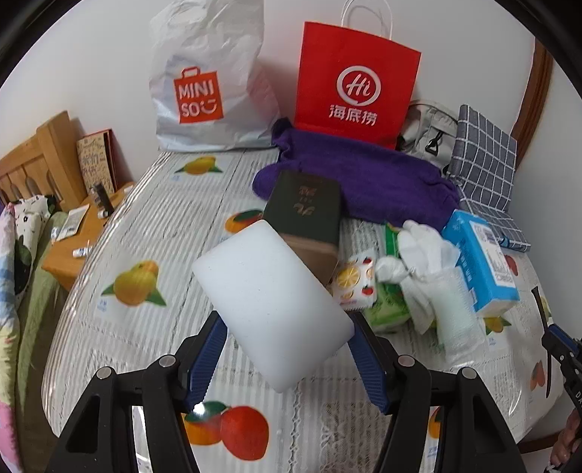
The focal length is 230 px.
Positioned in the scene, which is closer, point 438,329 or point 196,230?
point 438,329

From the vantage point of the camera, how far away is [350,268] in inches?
9.42

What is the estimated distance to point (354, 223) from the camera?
32.2 centimetres

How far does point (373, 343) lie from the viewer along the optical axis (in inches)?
3.17

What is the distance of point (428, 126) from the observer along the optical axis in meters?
0.417

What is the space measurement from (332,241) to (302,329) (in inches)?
4.90

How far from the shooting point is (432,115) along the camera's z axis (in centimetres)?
39.5

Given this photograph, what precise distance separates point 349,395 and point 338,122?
1.504ft

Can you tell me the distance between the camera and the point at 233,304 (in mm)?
100

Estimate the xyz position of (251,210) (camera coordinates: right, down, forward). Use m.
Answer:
(-0.054, -0.036, 0.316)

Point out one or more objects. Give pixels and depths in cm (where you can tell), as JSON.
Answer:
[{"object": "purple towel", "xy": [365, 179], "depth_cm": 40.1}, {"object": "blue tissue pack", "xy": [482, 258], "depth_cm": 23.2}, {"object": "fruit-print tablecloth", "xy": [140, 334], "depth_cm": 18.2}, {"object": "wooden bedside stand", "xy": [64, 251]}, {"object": "red paper bag", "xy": [354, 82], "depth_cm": 35.7}, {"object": "white Miniso bag", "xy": [203, 85], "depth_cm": 29.3}]

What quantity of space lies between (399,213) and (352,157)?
0.636 ft

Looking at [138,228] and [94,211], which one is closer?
[138,228]

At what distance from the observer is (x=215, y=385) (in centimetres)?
16.5

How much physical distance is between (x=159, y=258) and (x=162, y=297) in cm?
5.5

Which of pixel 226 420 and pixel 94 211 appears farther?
pixel 94 211

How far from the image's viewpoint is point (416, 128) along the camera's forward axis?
435mm

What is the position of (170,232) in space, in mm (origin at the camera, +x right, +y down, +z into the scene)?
(-158, -7, 275)
